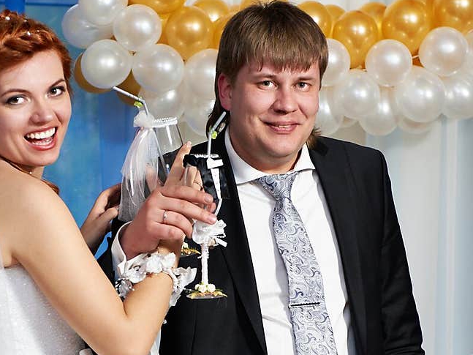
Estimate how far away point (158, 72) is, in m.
3.256
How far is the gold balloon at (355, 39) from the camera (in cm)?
344.5
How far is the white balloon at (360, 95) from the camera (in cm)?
339.6
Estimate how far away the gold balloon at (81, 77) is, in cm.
339.0
